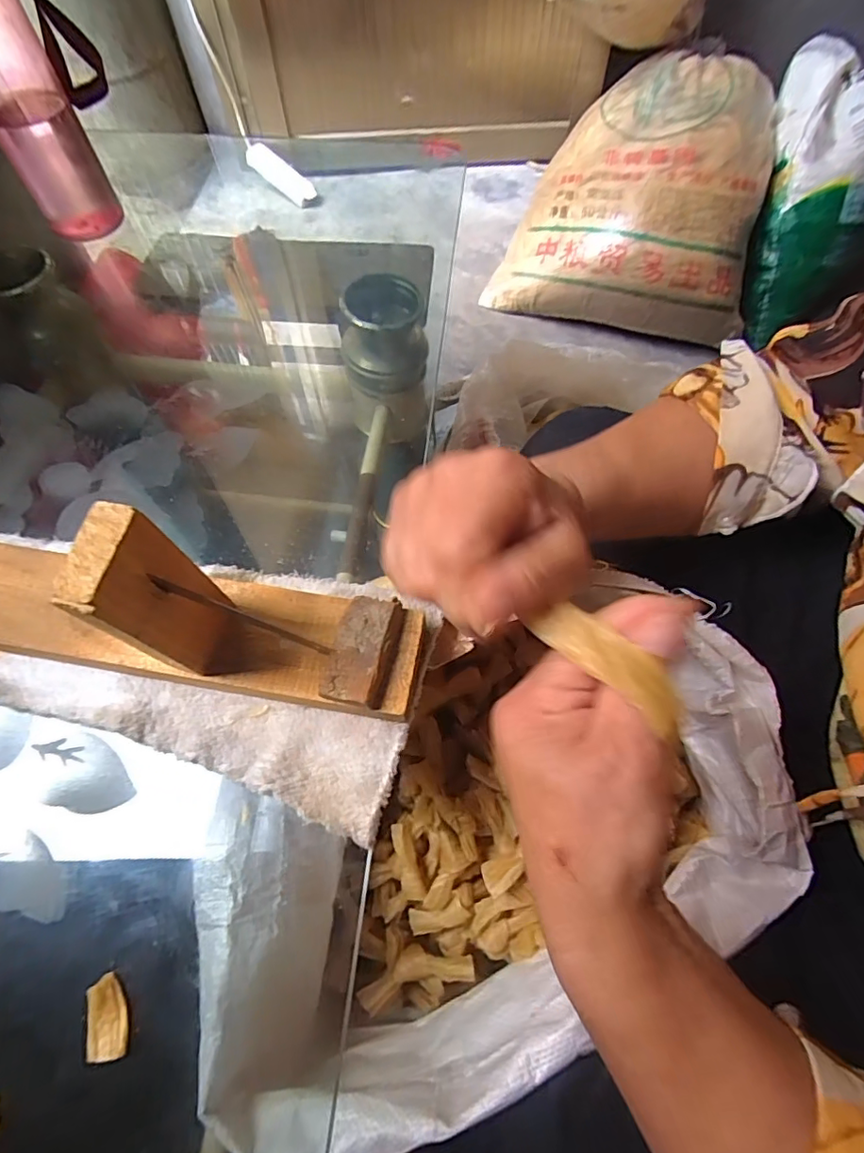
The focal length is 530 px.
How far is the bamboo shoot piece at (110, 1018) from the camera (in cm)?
22.9
